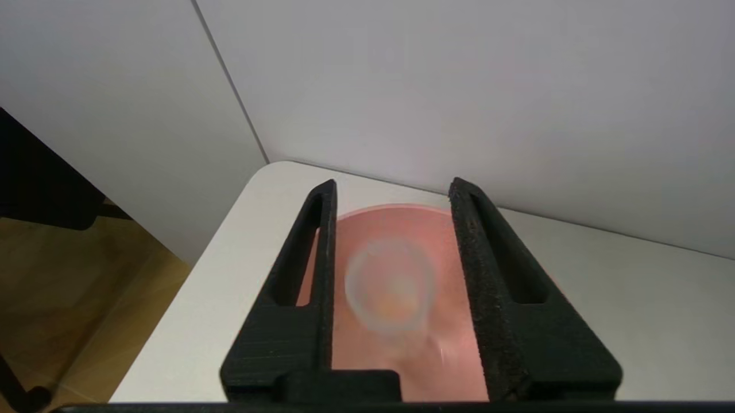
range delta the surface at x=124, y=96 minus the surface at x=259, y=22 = 0.121 metres
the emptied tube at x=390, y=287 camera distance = 0.236 metres
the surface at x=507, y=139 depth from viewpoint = 0.234 metres
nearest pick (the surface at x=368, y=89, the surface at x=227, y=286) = The surface at x=368, y=89
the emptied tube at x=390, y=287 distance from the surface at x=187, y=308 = 0.155 metres
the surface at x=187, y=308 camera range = 0.273 metres
